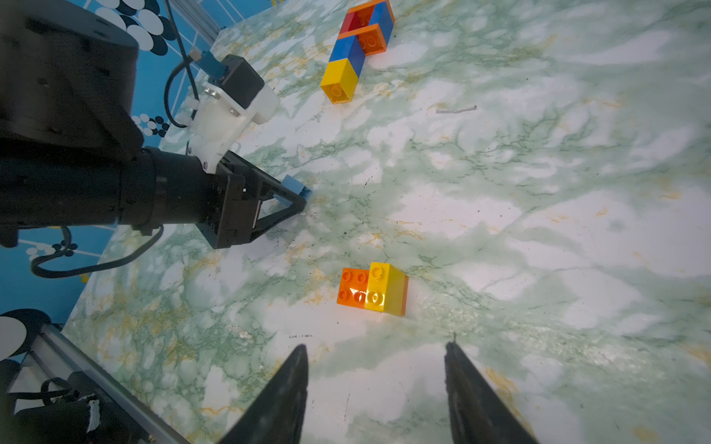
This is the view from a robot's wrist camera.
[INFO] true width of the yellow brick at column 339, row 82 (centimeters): 4
